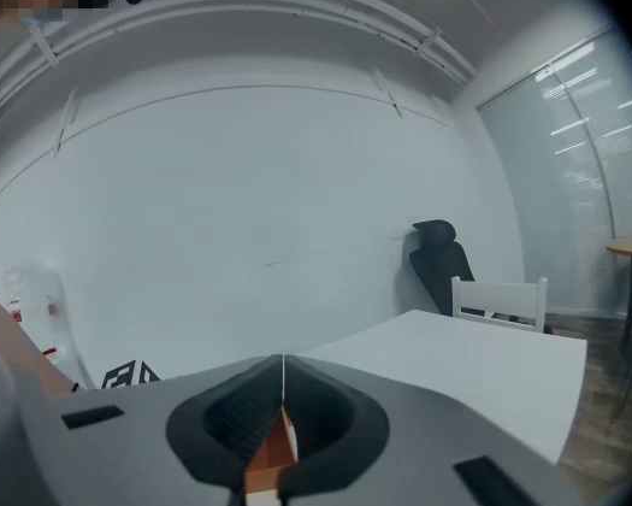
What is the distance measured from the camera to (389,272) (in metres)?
1.013

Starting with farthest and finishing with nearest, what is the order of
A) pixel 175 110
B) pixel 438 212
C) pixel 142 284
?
1. pixel 438 212
2. pixel 175 110
3. pixel 142 284

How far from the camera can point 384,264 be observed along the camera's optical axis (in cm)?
100.6

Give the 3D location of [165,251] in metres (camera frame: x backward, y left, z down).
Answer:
(-0.622, 0.637, -0.016)

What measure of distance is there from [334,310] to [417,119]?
1762mm

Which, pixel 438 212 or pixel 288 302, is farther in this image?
pixel 438 212

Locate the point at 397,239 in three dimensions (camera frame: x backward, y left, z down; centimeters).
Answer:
(-106.5, -49.0, -8.5)

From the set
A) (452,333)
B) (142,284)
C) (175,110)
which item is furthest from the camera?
(175,110)

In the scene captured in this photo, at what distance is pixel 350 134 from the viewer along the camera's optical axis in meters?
1.048

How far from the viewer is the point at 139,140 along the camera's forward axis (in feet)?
1.970

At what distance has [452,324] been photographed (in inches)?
19.50

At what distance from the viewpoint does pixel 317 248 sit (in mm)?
870

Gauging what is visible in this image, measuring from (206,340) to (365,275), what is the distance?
829 mm

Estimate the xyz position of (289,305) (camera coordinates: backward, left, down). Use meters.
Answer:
(-0.789, 0.116, 0.236)

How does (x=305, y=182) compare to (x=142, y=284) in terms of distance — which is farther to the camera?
(x=305, y=182)

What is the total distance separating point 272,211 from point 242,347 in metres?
0.631

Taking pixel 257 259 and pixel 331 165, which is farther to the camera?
pixel 331 165

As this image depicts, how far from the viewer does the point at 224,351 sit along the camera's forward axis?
2.169 ft

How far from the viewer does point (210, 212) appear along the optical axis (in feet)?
2.330

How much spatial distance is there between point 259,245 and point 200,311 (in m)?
0.388

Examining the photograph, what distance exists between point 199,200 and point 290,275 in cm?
53.8

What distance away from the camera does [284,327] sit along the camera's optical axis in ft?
2.526

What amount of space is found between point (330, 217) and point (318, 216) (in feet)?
0.214
